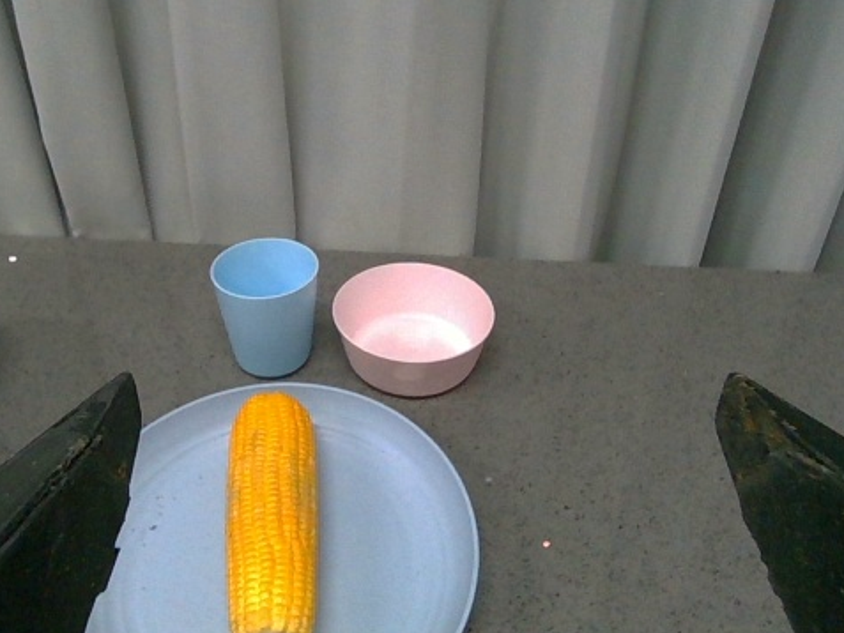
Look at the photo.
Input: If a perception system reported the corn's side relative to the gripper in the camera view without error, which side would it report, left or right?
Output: left
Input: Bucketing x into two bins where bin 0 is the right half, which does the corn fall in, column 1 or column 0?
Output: column 1
